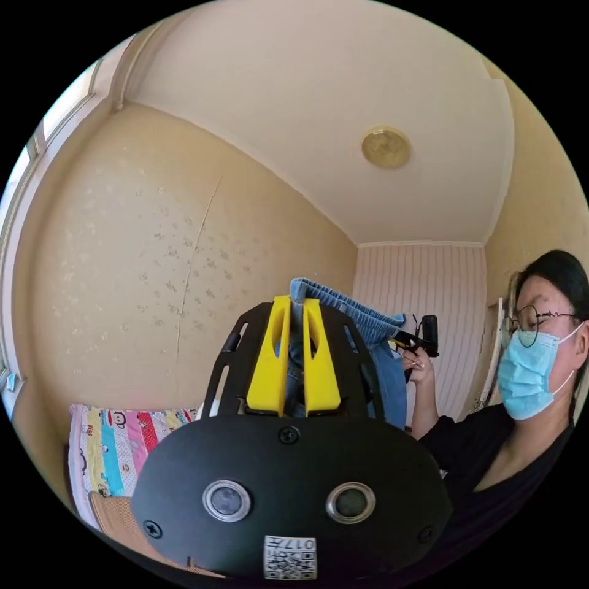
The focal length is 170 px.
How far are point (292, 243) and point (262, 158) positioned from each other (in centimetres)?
117.0

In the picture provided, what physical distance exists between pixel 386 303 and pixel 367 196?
1939mm

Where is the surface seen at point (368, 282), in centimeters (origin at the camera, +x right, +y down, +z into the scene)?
(149.2, -34.5, 335.3)

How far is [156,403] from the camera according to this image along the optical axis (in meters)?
1.100

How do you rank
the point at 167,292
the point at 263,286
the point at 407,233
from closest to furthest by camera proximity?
the point at 167,292, the point at 263,286, the point at 407,233

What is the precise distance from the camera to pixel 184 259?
1296mm

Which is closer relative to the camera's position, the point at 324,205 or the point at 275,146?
the point at 275,146

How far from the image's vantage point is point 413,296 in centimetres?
269.5

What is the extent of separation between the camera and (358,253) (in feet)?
11.942

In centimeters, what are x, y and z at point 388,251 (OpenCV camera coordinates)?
(190.4, -99.2, 318.7)

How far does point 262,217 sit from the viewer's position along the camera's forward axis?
1843 mm

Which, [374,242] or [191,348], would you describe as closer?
[191,348]

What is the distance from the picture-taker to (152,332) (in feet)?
3.685

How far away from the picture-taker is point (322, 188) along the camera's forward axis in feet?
6.982

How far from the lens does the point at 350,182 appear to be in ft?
6.236

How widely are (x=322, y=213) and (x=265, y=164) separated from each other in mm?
1246

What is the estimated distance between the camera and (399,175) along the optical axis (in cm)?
154.1

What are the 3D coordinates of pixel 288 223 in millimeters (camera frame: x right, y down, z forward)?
(-95, -991, 2133)

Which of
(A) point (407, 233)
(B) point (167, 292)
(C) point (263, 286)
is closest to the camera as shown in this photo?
(B) point (167, 292)

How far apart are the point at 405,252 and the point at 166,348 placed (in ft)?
13.000

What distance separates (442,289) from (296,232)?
2.644 metres

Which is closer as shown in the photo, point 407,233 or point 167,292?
point 167,292

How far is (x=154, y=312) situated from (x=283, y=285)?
1.473m
